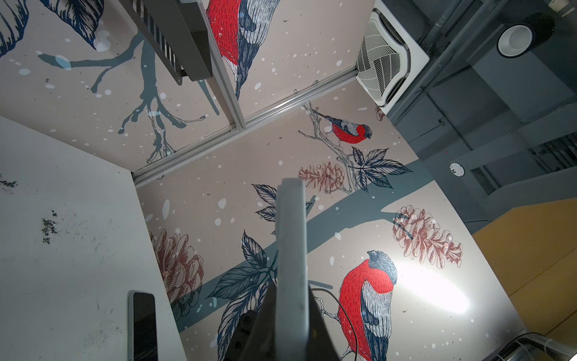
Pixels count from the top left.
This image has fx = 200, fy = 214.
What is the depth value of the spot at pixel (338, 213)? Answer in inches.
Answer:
About 28in.
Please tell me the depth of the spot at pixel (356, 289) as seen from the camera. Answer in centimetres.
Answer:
Close to 64cm.
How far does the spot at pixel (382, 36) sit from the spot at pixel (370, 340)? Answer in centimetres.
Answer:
237cm or so.
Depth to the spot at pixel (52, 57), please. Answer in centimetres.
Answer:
37cm.
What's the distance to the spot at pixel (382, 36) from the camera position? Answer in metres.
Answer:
Somewhere near 2.03m.
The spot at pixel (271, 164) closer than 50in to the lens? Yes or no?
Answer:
yes
